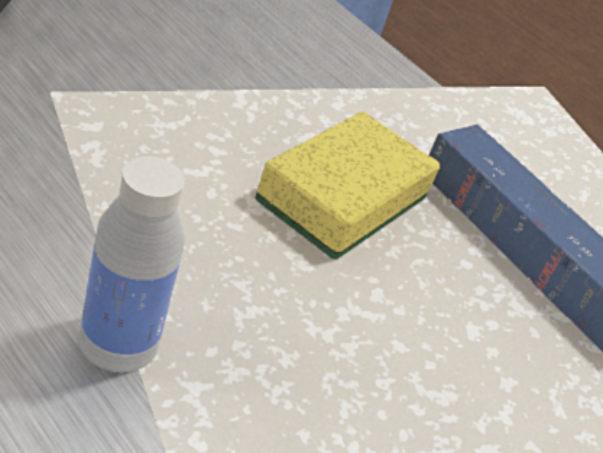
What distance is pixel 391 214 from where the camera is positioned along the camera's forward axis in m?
0.686

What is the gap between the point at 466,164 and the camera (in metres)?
0.711

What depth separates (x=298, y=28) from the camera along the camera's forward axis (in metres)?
0.865

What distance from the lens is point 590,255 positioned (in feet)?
2.178

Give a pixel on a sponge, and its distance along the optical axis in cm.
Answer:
(346, 183), 66.2 cm

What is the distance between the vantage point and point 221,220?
653mm

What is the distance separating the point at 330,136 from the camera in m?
0.697

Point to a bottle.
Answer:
(133, 267)

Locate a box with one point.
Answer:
(550,242)

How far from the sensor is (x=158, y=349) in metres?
0.559
